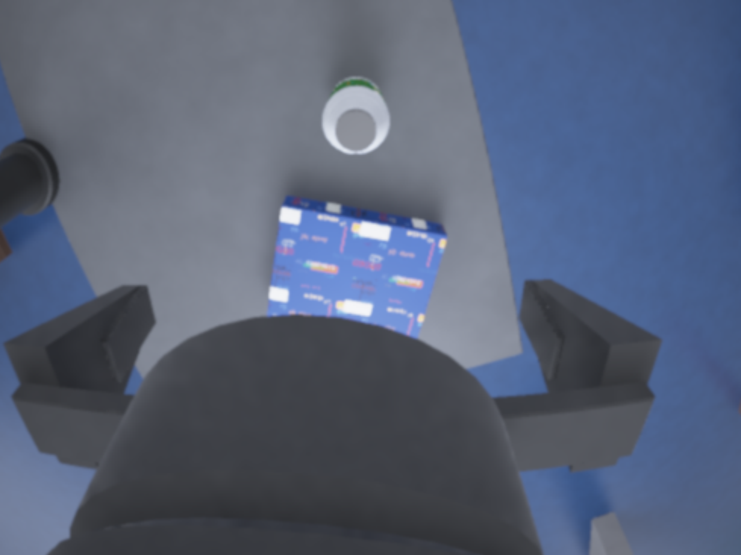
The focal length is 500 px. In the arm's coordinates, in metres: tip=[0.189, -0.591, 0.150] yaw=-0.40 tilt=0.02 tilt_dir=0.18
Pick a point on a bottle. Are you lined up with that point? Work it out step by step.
Bottle: at (355, 122)
Where the gripper would land: (347, 134)
Offset right in the picture ≈ 0.006 m
Offset up in the picture ≈ 0.009 m
Picture right, in the arm's axes = (cos(yaw), sin(yaw)) = (cos(-0.40), sin(-0.40)) = (0.921, -0.389)
Picture up, in the arm's axes = (-sin(yaw), cos(yaw)) = (0.389, 0.921)
Move = offset right · picture right + offset up · picture up = 0.006 · (0.921, -0.389) + 0.009 · (0.389, 0.921) = (0.009, 0.006) m
New position = tip + move = (0.189, -0.591) + (0.009, 0.006) = (0.198, -0.585) m
Length of the move = √(0.009² + 0.006²) = 0.011 m
Lined up (within 0.02 m)? 0.011 < 0.02, so yes
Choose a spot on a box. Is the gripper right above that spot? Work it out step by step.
Box: at (355, 264)
Where the gripper would land: (347, 134)
Offset right in the picture ≈ 0.002 m
Offset up in the picture ≈ -0.160 m
Picture right, in the arm's axes = (cos(yaw), sin(yaw)) = (cos(-0.40), sin(-0.40)) = (0.921, -0.389)
Picture up, in the arm's axes = (-sin(yaw), cos(yaw)) = (0.389, 0.921)
Move = offset right · picture right + offset up · picture up = 0.002 · (0.921, -0.389) + (-0.160) · (0.389, 0.921) = (-0.060, -0.148) m
New position = tip + move = (0.189, -0.591) + (-0.060, -0.148) = (0.129, -0.739) m
Length of the move = √((-0.060)² + (-0.148)²) = 0.160 m
Lined up (within 0.02 m)? 0.160 ≥ 0.02, so no
